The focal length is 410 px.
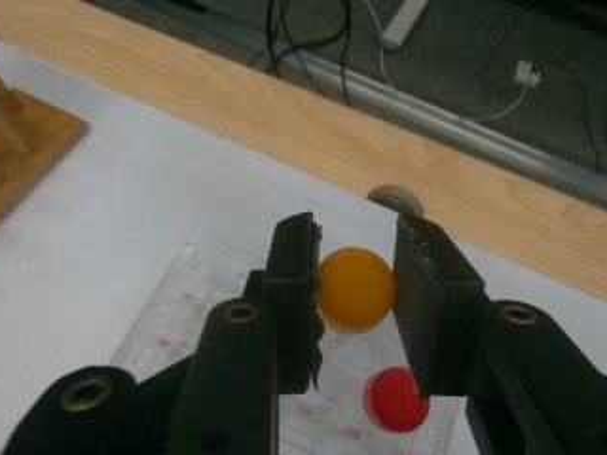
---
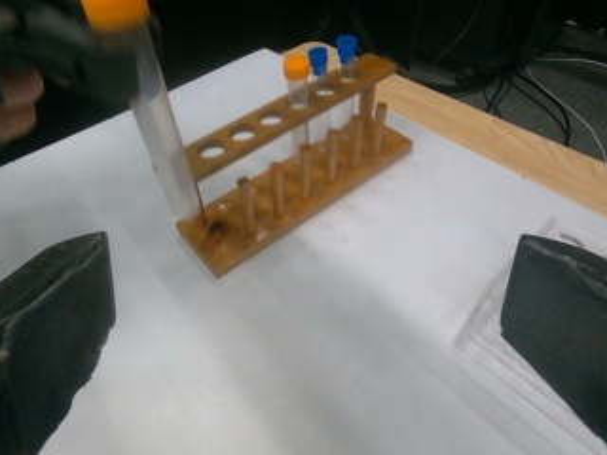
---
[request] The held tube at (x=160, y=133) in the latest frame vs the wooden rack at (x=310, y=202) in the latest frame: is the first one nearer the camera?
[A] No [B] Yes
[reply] [B]
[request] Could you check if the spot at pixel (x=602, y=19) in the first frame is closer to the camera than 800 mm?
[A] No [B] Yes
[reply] [A]
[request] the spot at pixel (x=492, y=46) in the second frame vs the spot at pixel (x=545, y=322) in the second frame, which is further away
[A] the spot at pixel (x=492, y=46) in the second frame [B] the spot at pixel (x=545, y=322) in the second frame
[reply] [A]
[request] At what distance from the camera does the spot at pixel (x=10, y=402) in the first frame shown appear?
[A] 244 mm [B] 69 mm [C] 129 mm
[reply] [A]
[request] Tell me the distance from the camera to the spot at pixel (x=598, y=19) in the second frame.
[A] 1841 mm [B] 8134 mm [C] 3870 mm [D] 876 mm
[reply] [A]
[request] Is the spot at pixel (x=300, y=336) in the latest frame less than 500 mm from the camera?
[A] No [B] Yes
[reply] [B]
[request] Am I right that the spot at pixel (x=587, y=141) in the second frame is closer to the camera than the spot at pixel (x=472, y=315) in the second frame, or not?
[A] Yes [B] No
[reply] [B]
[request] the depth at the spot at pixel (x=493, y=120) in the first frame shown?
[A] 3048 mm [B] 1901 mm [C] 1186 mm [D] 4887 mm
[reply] [C]
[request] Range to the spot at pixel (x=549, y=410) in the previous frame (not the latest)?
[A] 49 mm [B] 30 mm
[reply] [A]
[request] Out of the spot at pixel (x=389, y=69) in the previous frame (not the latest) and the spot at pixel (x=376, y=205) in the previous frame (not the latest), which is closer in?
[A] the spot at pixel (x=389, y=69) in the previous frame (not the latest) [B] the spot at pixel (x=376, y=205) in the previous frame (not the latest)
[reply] [B]
